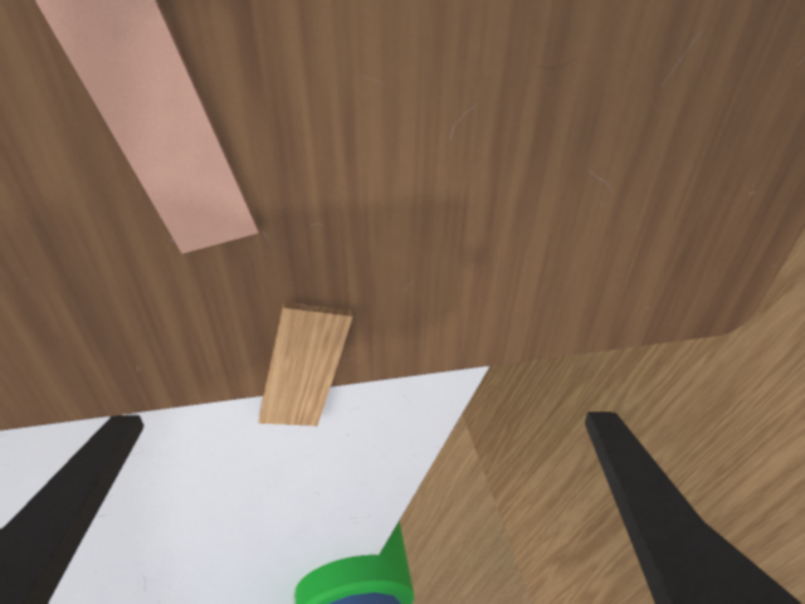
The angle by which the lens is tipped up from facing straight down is 39 degrees.
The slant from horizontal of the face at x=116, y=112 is 0 degrees.
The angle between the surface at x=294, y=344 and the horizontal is 0 degrees.
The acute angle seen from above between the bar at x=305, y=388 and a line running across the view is 72 degrees.
